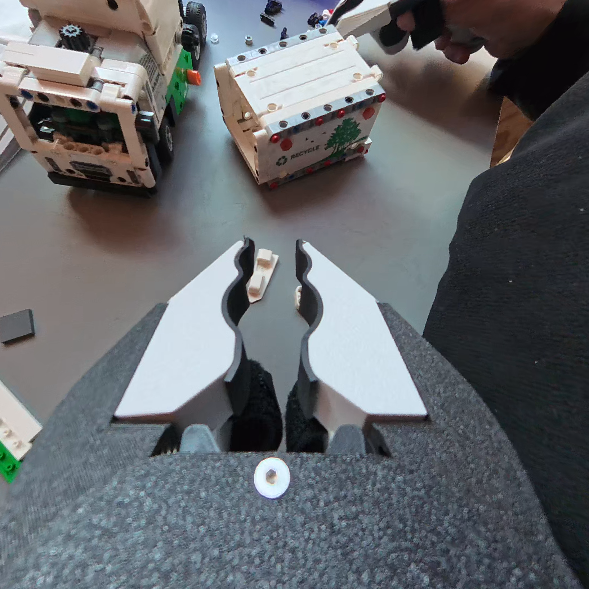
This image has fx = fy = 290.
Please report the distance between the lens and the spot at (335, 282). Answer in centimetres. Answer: The depth is 10.7 cm.
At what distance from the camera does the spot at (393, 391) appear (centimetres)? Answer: 7.2 cm, roughly.
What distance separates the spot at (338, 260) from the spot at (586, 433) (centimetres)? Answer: Approximately 14.6 cm.
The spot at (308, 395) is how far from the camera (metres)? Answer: Close to 0.078 m.
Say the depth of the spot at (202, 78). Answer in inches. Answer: About 9.8 in.
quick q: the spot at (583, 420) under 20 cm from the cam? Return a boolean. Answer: true
